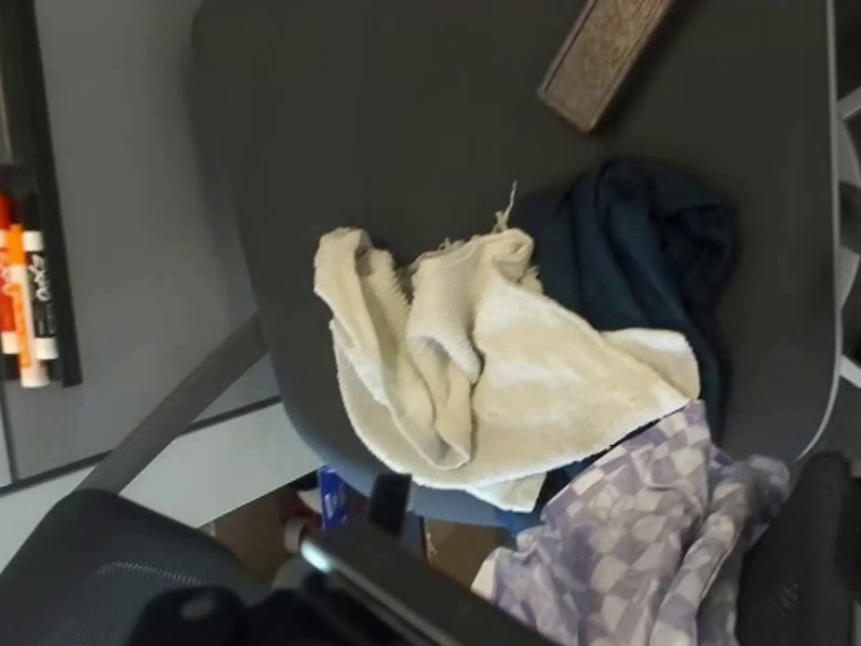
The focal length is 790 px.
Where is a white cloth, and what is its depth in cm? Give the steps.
Location: (492, 390)
Endpoints: (505, 508), (507, 229)
Apparent size = √((507 - 505)² + (508 - 229)²) = 279 px
Physical size ≈ 19.9 cm
Depth = focal length · physical size / apparent size = 790 · 19.9 / 279 = 56.3 cm
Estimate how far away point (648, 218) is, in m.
0.51
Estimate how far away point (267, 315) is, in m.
0.71
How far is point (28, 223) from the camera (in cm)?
59.7
